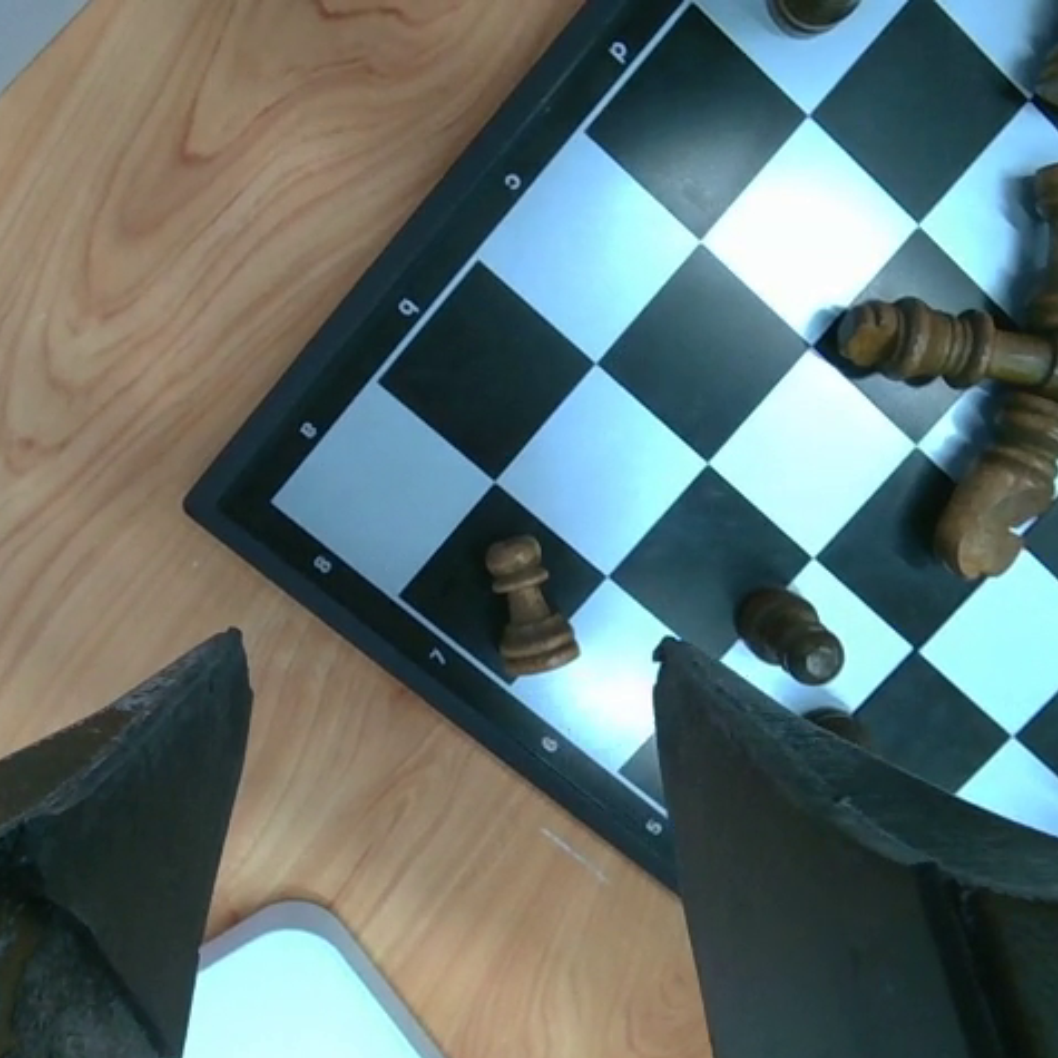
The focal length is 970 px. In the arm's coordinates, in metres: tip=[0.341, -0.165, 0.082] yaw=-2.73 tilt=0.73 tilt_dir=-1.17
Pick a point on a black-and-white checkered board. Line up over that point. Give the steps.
Black-and-white checkered board: at (571, 384)
Spot straight below the gripper: (450, 584)
Error right in the picture ≈ 0.024 m
Error up in the picture ≈ 0.042 m
Picture right, in the arm's axes = (cos(yaw), sin(yaw)) = (cos(-2.73), sin(-2.73)) = (-0.916, -0.400)
Picture up, in the arm's axes = (-sin(yaw), cos(yaw)) = (0.400, -0.916)
Move = error right × picture right + error up × picture up = 0.024 × (-0.916, -0.400) + 0.042 × (0.400, -0.916) = (-0.005, -0.048) m
New position = tip + move = (0.341, -0.165) + (-0.005, -0.048) = (0.336, -0.213) m
Length of the move = √((-0.005)² + (-0.048)²) = 0.048 m
Lined up to begin with (within 0.02 m)? 0.048 ≥ 0.02, so no
